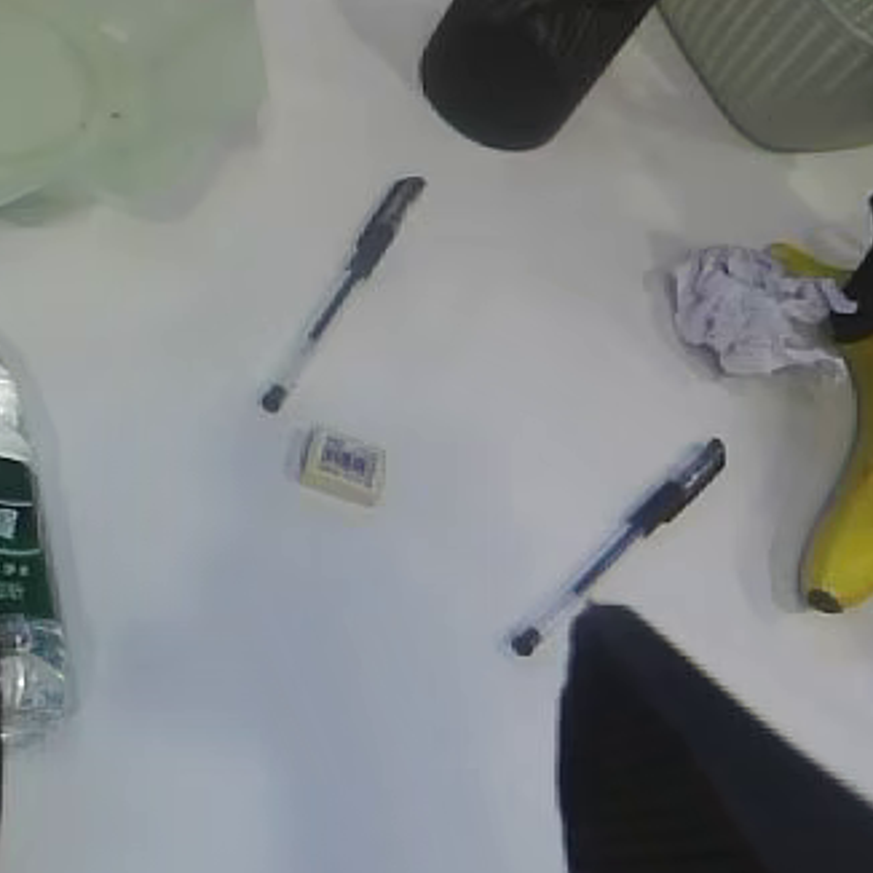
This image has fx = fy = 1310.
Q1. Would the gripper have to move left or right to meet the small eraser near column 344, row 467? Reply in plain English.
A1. Horizontally, the small eraser near column 344, row 467 is offset from the gripper to the right.

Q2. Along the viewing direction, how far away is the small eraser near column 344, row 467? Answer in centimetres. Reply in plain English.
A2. The camera sees the small eraser near column 344, row 467 at a depth of 51.1 cm.

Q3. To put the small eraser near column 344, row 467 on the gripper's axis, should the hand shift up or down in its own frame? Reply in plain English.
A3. For pointing at the small eraser near column 344, row 467, the required vertical shift in the tool frame is down.

